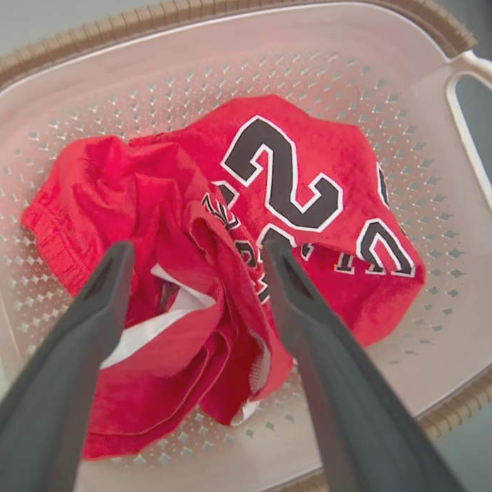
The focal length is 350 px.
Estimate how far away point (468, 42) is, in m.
0.170
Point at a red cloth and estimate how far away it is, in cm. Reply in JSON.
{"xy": [209, 186], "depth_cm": 18.9}
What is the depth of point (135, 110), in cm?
20.9
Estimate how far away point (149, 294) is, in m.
0.172
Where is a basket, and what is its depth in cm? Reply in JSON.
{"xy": [351, 47], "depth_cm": 20.6}
